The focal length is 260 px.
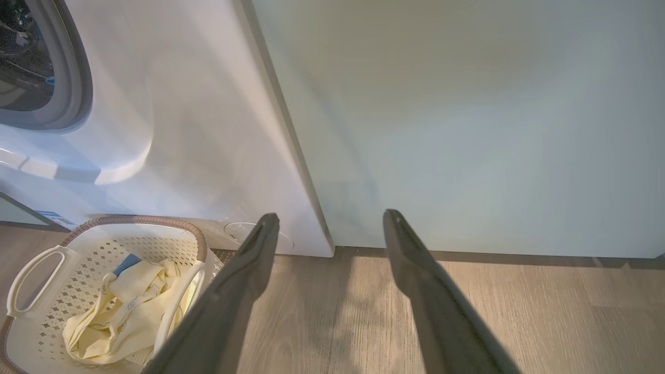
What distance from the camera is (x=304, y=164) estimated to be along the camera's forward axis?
9.88 inches

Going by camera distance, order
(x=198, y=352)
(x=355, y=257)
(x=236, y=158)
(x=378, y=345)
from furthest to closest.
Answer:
(x=355, y=257) → (x=378, y=345) → (x=236, y=158) → (x=198, y=352)

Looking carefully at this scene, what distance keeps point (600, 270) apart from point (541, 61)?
0.435 metres

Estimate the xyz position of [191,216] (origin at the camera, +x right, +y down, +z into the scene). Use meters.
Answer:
(-0.206, 0.040, 0.366)

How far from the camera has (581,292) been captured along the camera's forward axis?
0.367m

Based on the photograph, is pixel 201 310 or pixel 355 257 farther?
pixel 355 257

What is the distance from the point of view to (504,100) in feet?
0.533

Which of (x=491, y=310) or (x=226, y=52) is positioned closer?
(x=226, y=52)

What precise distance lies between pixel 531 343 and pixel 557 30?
0.405m

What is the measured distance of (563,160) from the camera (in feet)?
0.644

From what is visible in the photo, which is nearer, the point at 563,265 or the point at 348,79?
the point at 348,79

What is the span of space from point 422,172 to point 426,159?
0.017 meters

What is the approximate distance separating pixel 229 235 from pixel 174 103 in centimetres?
25.5

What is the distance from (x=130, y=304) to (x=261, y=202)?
0.297 m

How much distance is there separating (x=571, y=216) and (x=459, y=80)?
0.711 feet

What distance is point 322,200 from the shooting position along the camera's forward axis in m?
0.285

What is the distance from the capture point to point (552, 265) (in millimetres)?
396

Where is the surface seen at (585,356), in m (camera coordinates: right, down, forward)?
(0.344, 0.229, 0.322)

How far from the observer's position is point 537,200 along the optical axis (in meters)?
0.241

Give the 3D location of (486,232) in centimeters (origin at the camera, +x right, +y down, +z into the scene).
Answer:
(18.3, 5.3, 30.0)

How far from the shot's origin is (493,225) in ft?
0.933

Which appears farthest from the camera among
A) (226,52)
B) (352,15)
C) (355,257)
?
(355,257)

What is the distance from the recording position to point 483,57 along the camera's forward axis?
0.469ft
